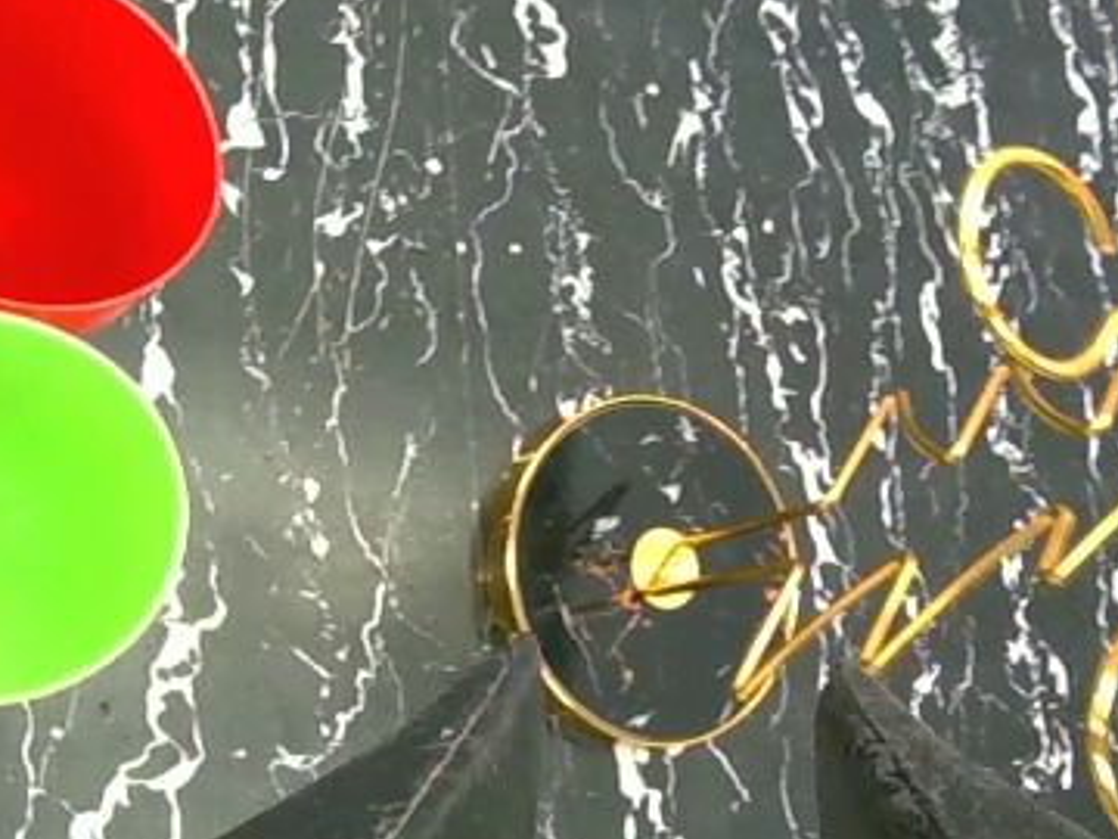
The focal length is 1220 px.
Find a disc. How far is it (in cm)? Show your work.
Pixel: (631, 470)
Opposite edges: (599, 732), (676, 402)
Size in pixels = √((676 - 599)² + (732 - 402)²) = 339 px
Real size ≈ 15.2 cm
Depth = focal length × real size / size in pixels = 1220 × 15.2 / 339 = 54.7 cm
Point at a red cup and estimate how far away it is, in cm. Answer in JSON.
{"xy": [10, 128], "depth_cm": 32.5}
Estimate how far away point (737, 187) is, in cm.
62.5
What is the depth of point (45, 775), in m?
0.397
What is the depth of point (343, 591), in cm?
46.7
